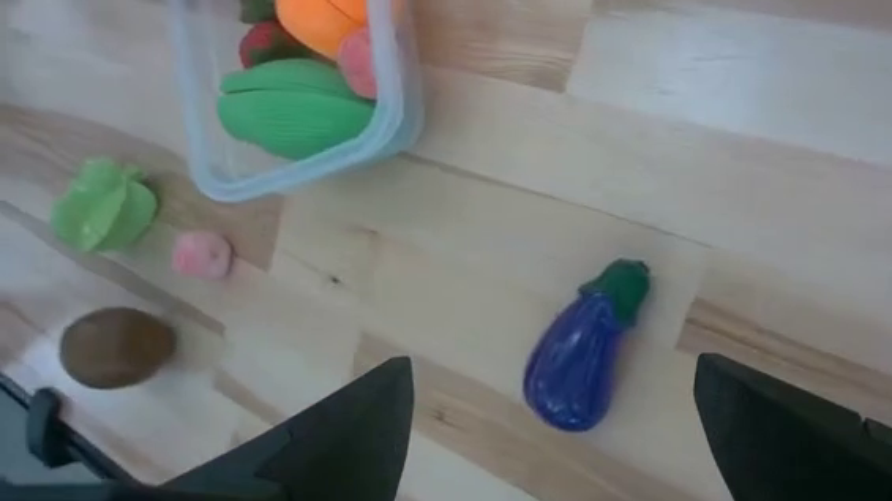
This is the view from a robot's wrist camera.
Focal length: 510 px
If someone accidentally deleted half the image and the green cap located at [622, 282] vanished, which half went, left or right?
right
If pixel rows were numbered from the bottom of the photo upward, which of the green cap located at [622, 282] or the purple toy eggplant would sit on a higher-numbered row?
the green cap
